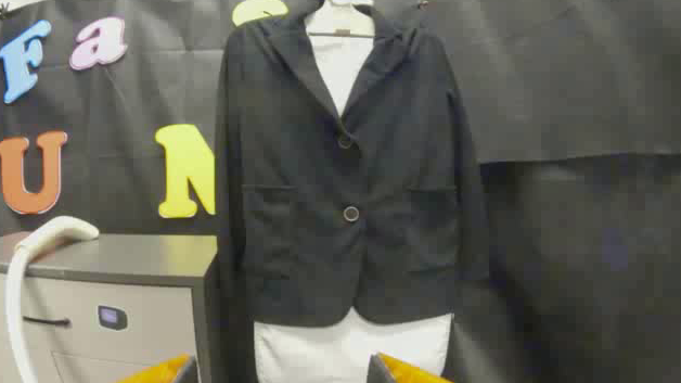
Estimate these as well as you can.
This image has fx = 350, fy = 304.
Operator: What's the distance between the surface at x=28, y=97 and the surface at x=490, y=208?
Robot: approximately 144.4 cm
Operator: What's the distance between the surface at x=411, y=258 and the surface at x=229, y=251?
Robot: approximately 29.0 cm
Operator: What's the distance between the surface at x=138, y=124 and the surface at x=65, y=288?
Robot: approximately 70.5 cm
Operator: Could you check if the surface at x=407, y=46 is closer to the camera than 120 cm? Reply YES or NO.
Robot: YES
